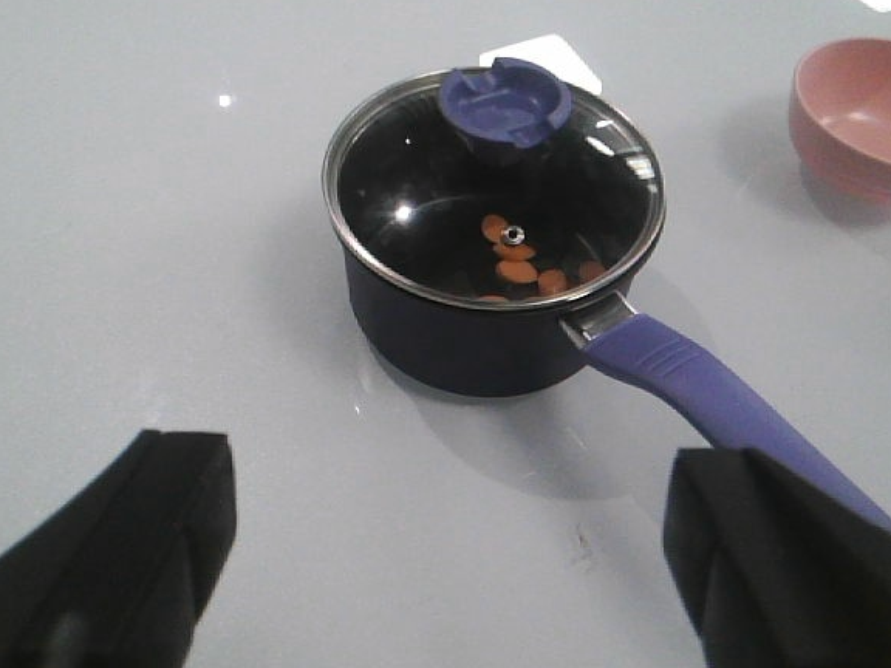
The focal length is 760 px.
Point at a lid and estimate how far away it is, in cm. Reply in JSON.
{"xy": [494, 187], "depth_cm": 49.4}
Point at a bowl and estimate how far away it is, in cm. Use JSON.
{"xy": [868, 110], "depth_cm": 54.5}
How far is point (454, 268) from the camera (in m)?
0.466
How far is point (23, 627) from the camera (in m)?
0.072
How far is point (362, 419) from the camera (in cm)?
40.6
